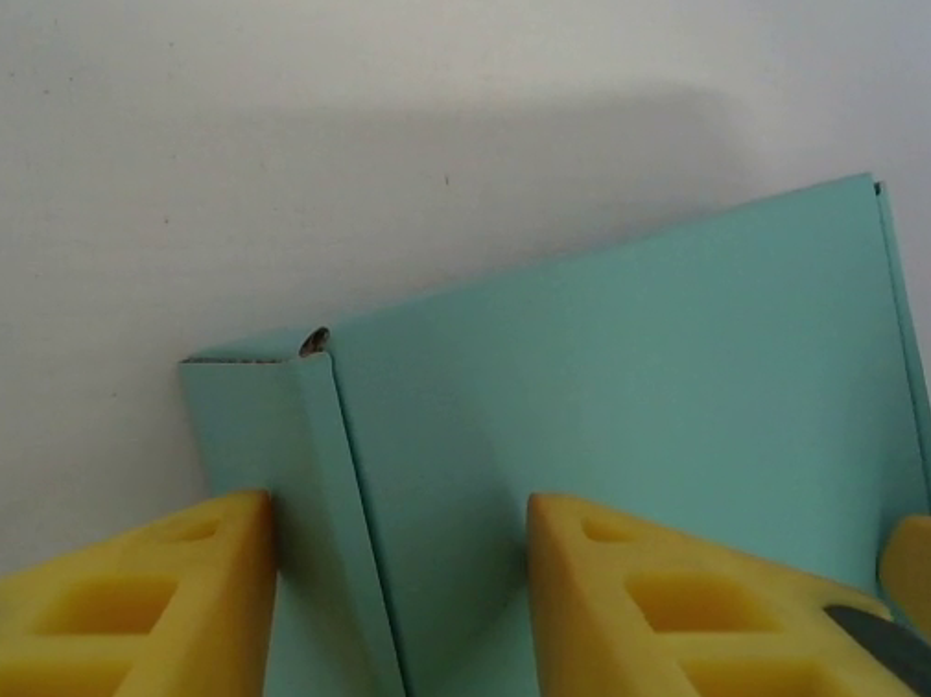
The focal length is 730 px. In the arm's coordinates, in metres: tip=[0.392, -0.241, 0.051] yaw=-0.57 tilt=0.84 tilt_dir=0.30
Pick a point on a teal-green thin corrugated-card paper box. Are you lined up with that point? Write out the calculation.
Teal-green thin corrugated-card paper box: pixel (712, 377)
Where the gripper would land if lowered vertically: (412, 530)
Offset right in the picture ≈ 0.047 m
Offset up in the picture ≈ 0.019 m
Picture right, in the arm's axes = (cos(yaw), sin(yaw)) = (cos(-0.57), sin(-0.57)) = (0.842, -0.540)
Picture up, in the arm's axes = (-sin(yaw), cos(yaw)) = (0.540, 0.842)
Move = offset right × picture right + offset up × picture up = 0.047 × (0.842, -0.540) + 0.019 × (0.540, 0.842) = (0.050, -0.009) m
Target = tip + move = (0.392, -0.241) + (0.050, -0.009) = (0.442, -0.250) m
Distance to move = √(0.050² + (-0.009)²) = 0.051 m
Lined up (within 0.02 m)? 0.051 ≥ 0.02, so no
